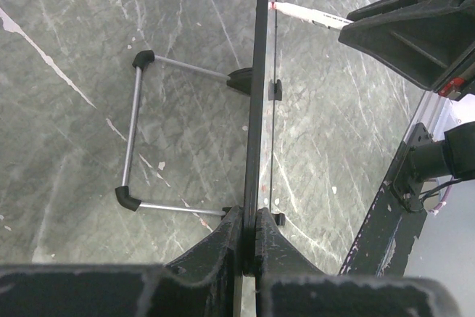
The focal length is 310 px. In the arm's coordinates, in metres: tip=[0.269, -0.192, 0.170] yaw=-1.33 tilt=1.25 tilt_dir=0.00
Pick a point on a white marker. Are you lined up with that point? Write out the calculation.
White marker: at (323, 19)
Where the gripper would land if lowered straight down: (150, 236)
Gap right in the picture ≈ 0.065 m
Gap up in the picture ≈ 0.154 m
Picture right, in the arm's axes = (cos(yaw), sin(yaw)) = (cos(-1.33), sin(-1.33)) = (0.238, -0.971)
Picture up, in the arm's axes = (-sin(yaw), cos(yaw)) = (0.971, 0.238)
Move = gap right · picture right + gap up · picture up = 0.065 · (0.238, -0.971) + 0.154 · (0.971, 0.238) = (0.165, -0.026) m
Target = tip + move = (0.269, -0.192) + (0.165, -0.026) = (0.434, -0.218) m
Length of the move = √(0.165² + (-0.026)²) = 0.167 m
Lined up (within 0.02 m)? 0.167 ≥ 0.02, so no
